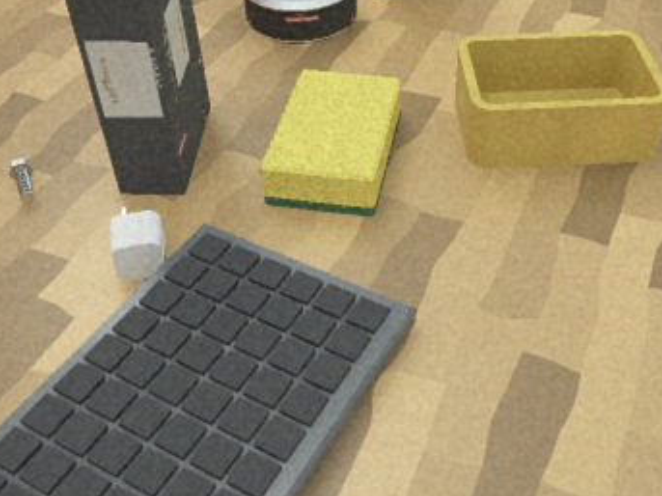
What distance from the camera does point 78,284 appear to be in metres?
0.456

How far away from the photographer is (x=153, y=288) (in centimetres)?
42.8

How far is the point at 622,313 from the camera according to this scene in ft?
1.384

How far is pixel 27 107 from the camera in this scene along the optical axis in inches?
22.50

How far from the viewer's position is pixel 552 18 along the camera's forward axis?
0.625 m

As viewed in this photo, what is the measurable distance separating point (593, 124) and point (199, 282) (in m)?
0.243

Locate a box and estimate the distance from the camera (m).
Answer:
(136, 29), 0.422 m

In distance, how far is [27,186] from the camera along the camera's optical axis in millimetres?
500

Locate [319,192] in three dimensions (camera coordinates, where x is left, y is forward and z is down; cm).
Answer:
(0.6, 47.4, -3.2)

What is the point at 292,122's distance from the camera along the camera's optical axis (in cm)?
49.7

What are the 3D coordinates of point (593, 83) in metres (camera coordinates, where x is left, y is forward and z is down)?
(-0.177, 0.551, -0.111)

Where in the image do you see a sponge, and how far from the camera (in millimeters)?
(332, 143), 481 millimeters

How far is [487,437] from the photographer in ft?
1.240
